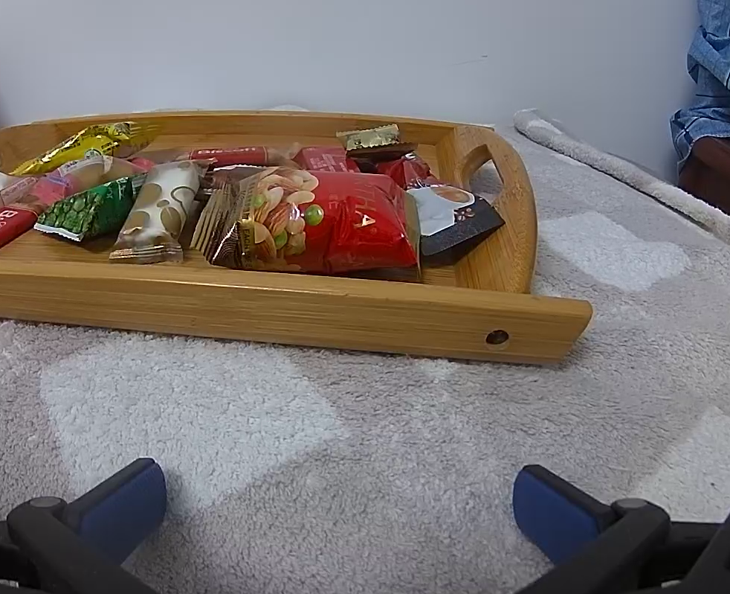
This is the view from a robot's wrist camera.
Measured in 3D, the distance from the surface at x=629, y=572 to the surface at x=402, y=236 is 151 mm.
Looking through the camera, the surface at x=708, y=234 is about 353 mm away.
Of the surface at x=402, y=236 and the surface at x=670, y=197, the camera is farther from the surface at x=670, y=197.
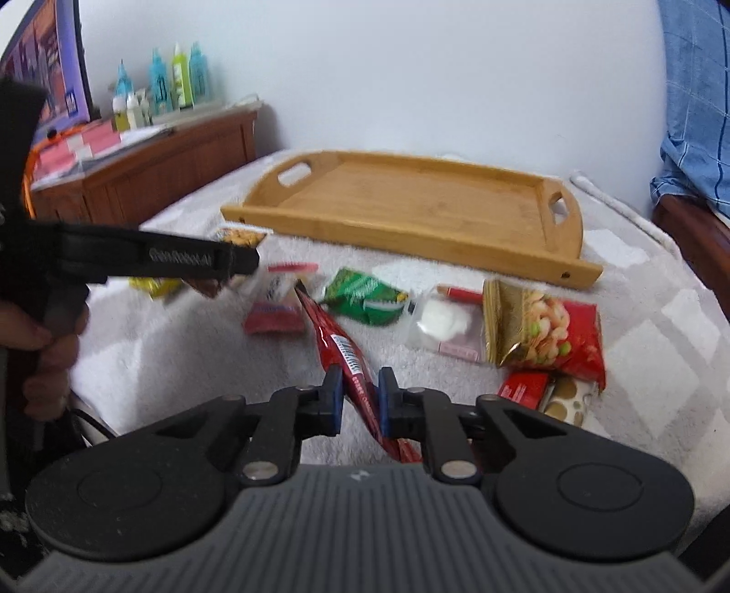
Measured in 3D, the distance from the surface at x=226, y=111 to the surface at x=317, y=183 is 396 mm.
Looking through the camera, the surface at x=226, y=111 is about 633 mm away.
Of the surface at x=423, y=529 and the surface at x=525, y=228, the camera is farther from the surface at x=525, y=228.
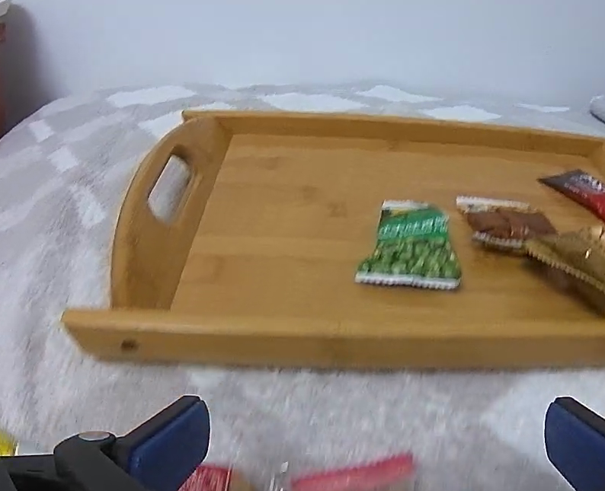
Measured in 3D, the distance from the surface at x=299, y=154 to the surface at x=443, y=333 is 219 mm.
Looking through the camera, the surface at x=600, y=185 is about 366 mm away.
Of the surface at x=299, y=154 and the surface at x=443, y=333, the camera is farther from the surface at x=299, y=154.
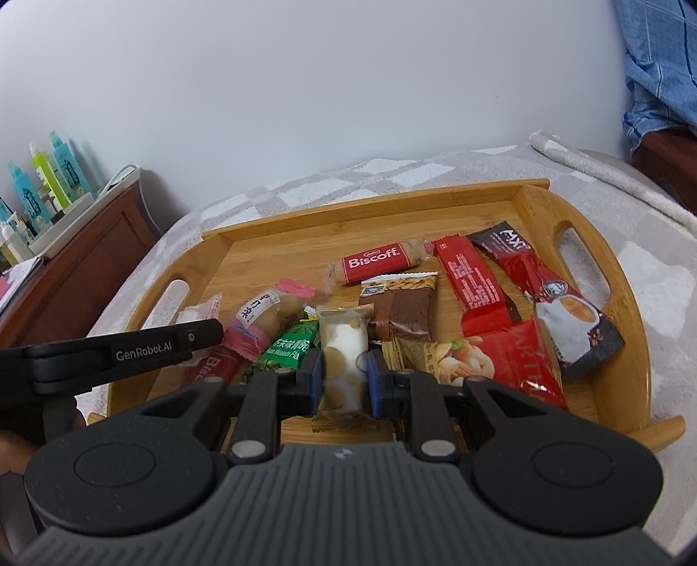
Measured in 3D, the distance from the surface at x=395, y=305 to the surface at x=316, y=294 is 61 mm.
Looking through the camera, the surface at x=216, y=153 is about 556 mm away.
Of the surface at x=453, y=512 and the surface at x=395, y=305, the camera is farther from the surface at x=395, y=305.
